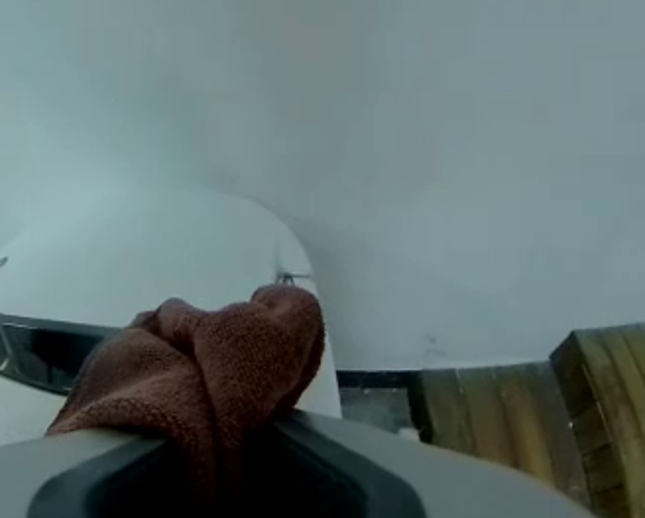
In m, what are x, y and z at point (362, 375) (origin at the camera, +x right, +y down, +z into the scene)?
(0.095, 0.251, 0.644)

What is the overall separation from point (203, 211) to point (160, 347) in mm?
212

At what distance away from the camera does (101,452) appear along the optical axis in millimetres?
53

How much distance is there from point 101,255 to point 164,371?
0.19 metres

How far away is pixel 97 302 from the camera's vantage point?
0.17 metres

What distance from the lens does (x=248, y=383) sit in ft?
0.30

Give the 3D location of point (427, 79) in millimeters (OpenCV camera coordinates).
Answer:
(103, -160, 254)

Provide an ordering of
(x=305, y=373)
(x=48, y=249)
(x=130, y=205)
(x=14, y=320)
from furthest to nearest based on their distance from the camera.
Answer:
(x=130, y=205)
(x=48, y=249)
(x=14, y=320)
(x=305, y=373)

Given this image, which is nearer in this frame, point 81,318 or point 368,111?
point 81,318

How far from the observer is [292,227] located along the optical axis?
13.91 inches

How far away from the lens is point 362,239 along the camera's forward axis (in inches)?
14.76

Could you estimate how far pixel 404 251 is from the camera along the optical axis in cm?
39.3

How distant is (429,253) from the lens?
0.40 m

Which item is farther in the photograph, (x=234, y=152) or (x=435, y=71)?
(x=234, y=152)

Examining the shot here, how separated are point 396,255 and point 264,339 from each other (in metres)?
0.32

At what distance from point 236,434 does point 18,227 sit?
518 millimetres

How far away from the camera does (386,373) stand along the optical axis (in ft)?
2.09

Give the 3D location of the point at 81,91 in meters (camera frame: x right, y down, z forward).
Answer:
(-0.237, -0.179, 0.213)

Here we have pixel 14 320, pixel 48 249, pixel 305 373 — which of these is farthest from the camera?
pixel 48 249

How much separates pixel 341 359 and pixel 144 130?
51.2 centimetres

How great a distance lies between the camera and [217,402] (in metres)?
0.08

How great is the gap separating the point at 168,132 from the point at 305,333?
10.43 inches

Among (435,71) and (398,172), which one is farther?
(398,172)
